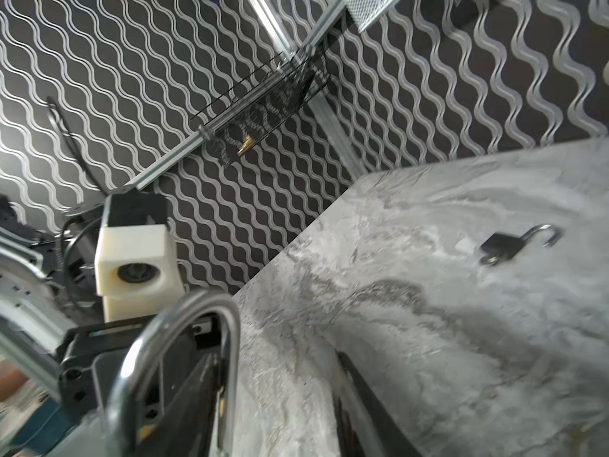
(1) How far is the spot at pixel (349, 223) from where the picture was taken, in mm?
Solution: Close to 641 millimetres.
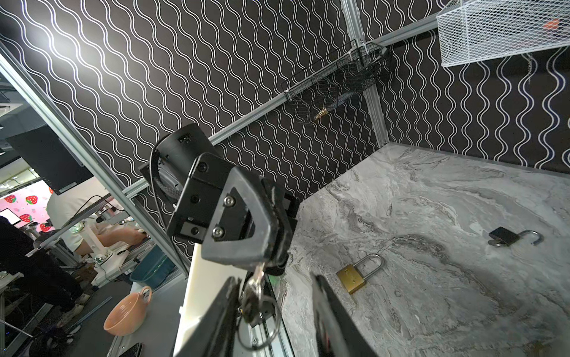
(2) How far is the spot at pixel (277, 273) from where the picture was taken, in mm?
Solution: Close to 168 millimetres.
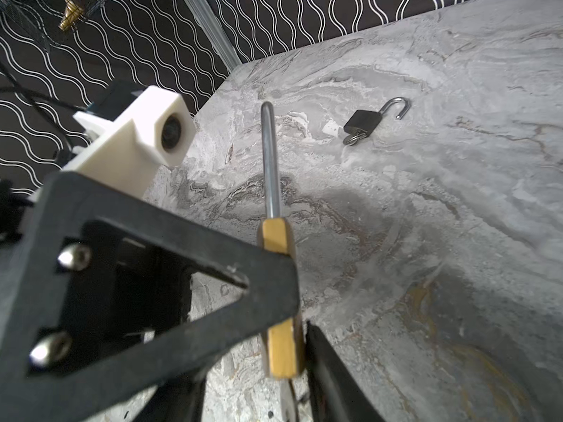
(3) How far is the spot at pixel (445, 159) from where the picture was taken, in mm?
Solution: Close to 226 millimetres.
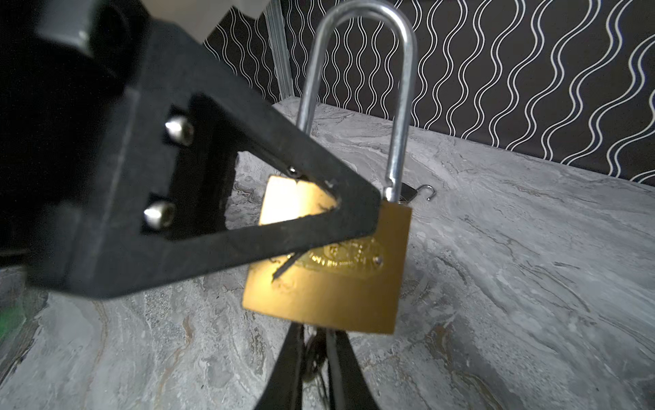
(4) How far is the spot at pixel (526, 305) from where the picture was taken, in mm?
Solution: Close to 230 millimetres.
